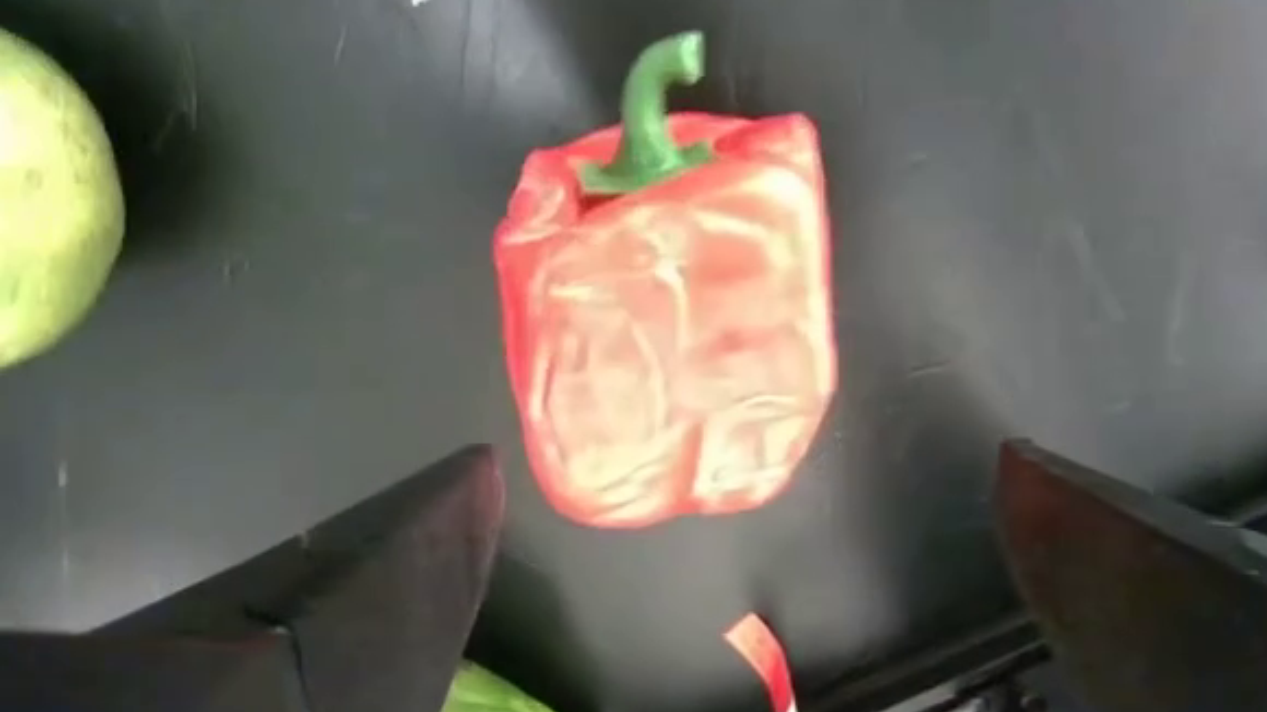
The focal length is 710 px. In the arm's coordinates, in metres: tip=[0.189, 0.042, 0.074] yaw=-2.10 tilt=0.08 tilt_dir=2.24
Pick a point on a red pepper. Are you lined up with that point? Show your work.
Red pepper: at (667, 322)
Spot straight below the gripper: (757, 421)
Gap right in the picture: about -0.016 m
Gap up in the picture: about 0.019 m
Picture right, in the arm's axes = (cos(yaw), sin(yaw)) = (cos(-2.10), sin(-2.10)) = (-0.505, -0.863)
Picture up, in the arm's axes = (-sin(yaw), cos(yaw)) = (0.863, -0.505)
Move = gap right * picture right + gap up * picture up = -0.016 * (-0.505, -0.863) + 0.019 * (0.863, -0.505) = (0.024, 0.004) m
Target = tip + move = (0.189, 0.042) + (0.024, 0.004) = (0.213, 0.046) m
Distance to move = sqrt(0.024^2 + 0.004^2) = 0.024 m
Lined up (within 0.02 m)? 0.024 >= 0.02, so no
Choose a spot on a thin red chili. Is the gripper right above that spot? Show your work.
Thin red chili: at (761, 667)
Spot straight below the gripper: (757, 421)
Gap right in the picture: about 0.009 m
Gap up in the picture: about -0.128 m
Picture right, in the arm's axes = (cos(yaw), sin(yaw)) = (cos(-2.10), sin(-2.10)) = (-0.505, -0.863)
Picture up, in the arm's axes = (-sin(yaw), cos(yaw)) = (0.863, -0.505)
Move = gap right * picture right + gap up * picture up = 0.009 * (-0.505, -0.863) + (-0.128) * (0.863, -0.505) = (-0.115, 0.057) m
Target = tip + move = (0.189, 0.042) + (-0.115, 0.057) = (0.074, 0.099) m
Distance to move = sqrt((-0.115)^2 + 0.057^2) = 0.128 m
Lined up (within 0.02 m)? 0.128 >= 0.02, so no
